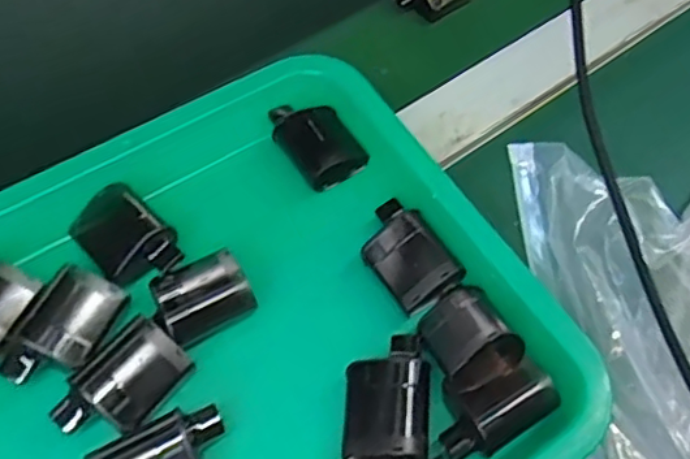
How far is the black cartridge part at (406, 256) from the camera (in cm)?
37.8
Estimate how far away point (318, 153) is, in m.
0.405
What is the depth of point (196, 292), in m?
0.346
